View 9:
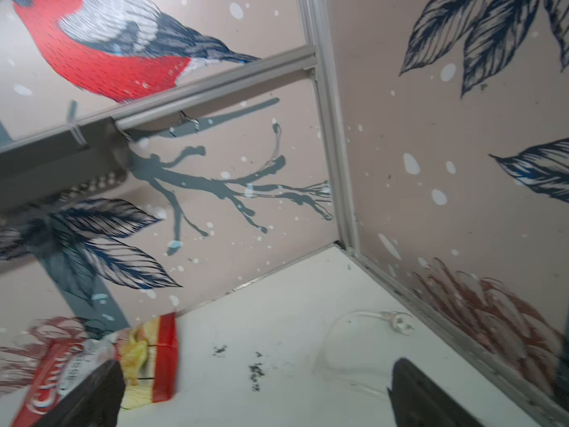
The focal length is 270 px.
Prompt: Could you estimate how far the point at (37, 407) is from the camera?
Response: 407 millimetres

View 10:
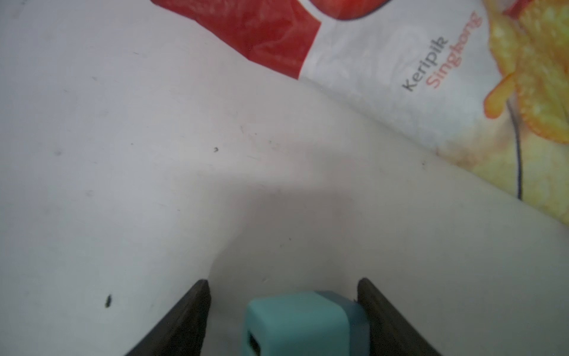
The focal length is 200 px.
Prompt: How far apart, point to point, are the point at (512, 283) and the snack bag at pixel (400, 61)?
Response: 129 millimetres

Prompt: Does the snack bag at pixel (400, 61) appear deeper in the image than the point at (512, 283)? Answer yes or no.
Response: No

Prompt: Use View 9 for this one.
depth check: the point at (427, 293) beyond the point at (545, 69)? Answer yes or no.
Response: Yes

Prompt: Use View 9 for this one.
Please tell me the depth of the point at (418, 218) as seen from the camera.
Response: 473 millimetres

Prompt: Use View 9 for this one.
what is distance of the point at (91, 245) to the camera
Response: 524 millimetres

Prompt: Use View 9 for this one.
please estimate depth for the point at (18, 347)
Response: 518 millimetres

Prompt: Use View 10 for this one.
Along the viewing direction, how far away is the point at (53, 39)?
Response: 120 millimetres

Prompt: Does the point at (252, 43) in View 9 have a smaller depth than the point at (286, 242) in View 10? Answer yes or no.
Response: No

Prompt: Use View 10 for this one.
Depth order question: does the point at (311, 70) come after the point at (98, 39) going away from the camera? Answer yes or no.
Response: No

